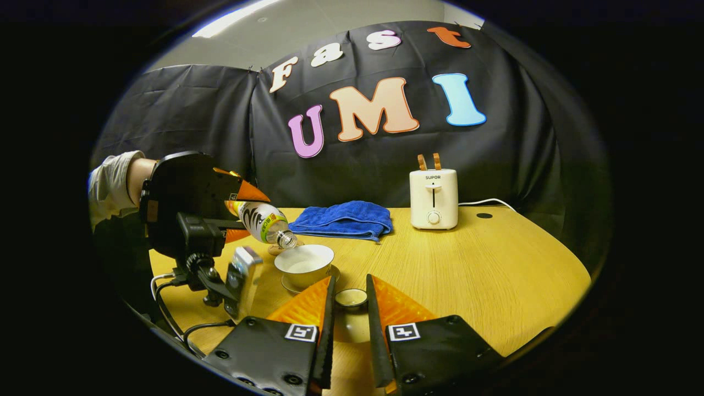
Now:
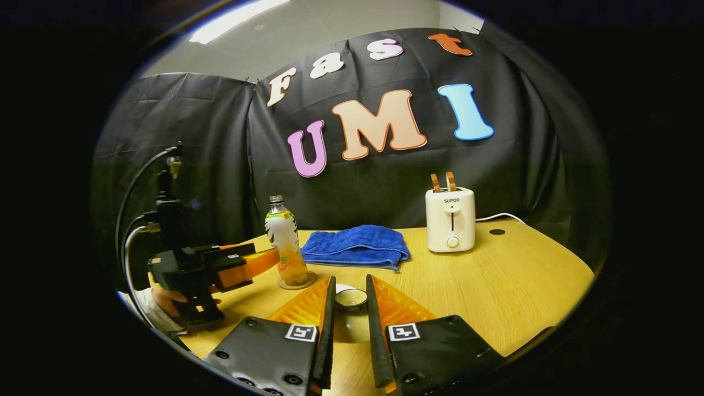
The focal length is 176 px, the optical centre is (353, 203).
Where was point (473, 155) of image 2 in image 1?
[465, 140]
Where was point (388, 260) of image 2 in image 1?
[369, 231]
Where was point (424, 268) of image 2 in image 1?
[404, 242]
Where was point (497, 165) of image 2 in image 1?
[488, 151]
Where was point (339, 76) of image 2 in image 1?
[338, 64]
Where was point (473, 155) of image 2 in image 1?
[465, 141]
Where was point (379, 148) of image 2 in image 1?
[373, 131]
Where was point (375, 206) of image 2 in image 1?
[368, 186]
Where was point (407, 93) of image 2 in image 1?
[402, 81]
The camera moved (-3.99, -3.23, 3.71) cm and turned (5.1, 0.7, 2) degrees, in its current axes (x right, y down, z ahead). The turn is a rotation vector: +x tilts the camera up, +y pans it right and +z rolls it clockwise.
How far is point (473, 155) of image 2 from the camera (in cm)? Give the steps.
Same point in image 1: (465, 141)
Lens distortion: too large to triangulate
Depth by eye ≈ 50.5 cm
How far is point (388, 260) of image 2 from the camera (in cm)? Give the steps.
Same point in image 1: (369, 231)
Lens distortion: too large to triangulate
Depth by eye ≈ 37.0 cm
